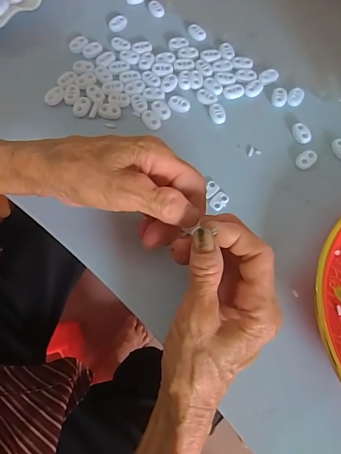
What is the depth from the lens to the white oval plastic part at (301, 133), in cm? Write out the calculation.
Edge pixels: (301, 122), (301, 144)
Real span parallel to the image plane ≈ 2.1 cm
Span in pixels = 144 - 122 = 22 px
Focal length ≈ 350 px
Depth = focal length * real span / span in pixels = 350 * 2.1 / 22 = 33.4 cm
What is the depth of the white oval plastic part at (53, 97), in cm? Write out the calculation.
Edge pixels: (44, 96), (63, 95)
Real span parallel to the image plane ≈ 2.0 cm
Span in pixels = sqrt((63 - 44)^2 + (96 - 95)^2) = 19 px
Depth = focal length * real span / span in pixels = 350 * 2.0 / 19 = 36.8 cm
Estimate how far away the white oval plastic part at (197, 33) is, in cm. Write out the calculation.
Edge pixels: (189, 25), (204, 39)
Real span parallel to the image plane ≈ 2.3 cm
Span in pixels = sqrt((204 - 189)^2 + (39 - 25)^2) = 21 px
Depth = focal length * real span / span in pixels = 350 * 2.3 / 21 = 38.3 cm
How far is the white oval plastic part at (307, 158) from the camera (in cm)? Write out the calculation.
Edge pixels: (297, 167), (315, 152)
Real span parallel to the image plane ≈ 2.2 cm
Span in pixels = sqrt((315 - 297)^2 + (167 - 152)^2) = 23 px
Depth = focal length * real span / span in pixels = 350 * 2.2 / 23 = 33.5 cm
